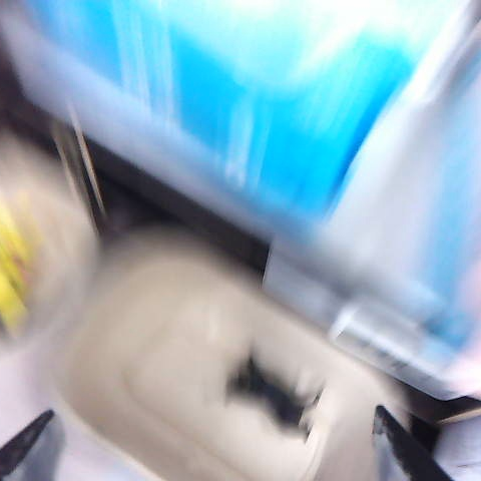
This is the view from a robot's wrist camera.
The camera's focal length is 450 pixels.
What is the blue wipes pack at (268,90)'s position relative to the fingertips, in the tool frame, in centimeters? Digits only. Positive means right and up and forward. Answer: 0.8, 3.6, 13.0
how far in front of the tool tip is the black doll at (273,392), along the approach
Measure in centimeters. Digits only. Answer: 13.1
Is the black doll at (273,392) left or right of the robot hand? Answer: right
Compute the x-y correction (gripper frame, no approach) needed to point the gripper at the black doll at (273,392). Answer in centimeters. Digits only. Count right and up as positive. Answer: 1.2, -14.9
